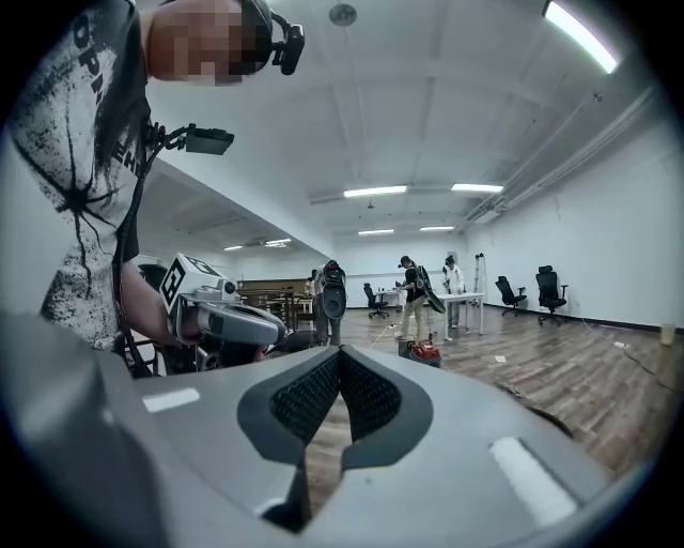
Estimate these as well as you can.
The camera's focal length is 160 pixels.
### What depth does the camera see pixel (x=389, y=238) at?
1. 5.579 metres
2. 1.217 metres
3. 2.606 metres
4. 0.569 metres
1

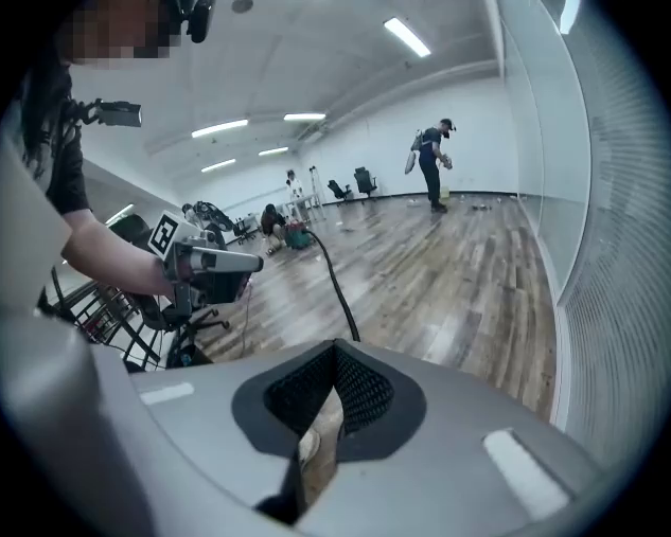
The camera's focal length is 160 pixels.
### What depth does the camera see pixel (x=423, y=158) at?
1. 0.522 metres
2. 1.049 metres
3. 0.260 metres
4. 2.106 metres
4

